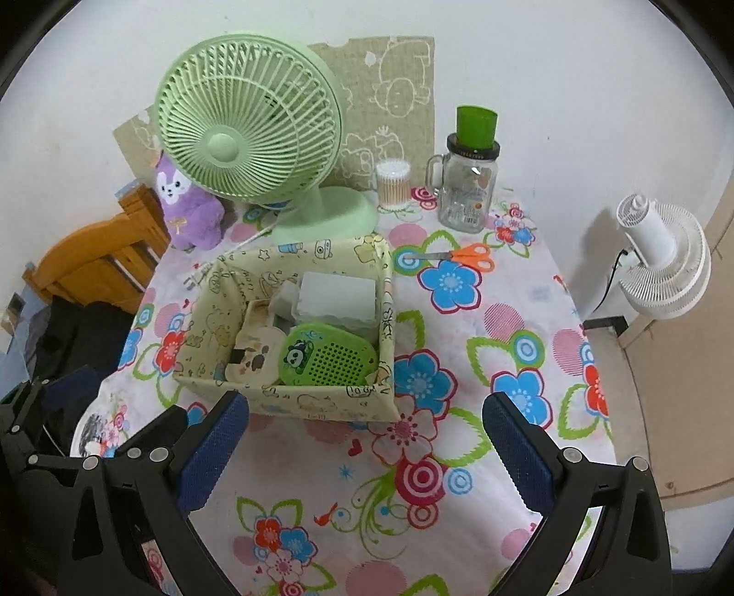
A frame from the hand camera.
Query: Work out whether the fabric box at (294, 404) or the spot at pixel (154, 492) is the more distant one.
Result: fabric box at (294, 404)
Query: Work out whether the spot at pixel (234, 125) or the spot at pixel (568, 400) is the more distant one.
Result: spot at pixel (568, 400)
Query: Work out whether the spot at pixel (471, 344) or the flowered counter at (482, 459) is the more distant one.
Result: spot at pixel (471, 344)
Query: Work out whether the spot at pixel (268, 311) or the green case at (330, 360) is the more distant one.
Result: spot at pixel (268, 311)
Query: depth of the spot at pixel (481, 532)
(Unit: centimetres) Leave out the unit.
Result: 19.3
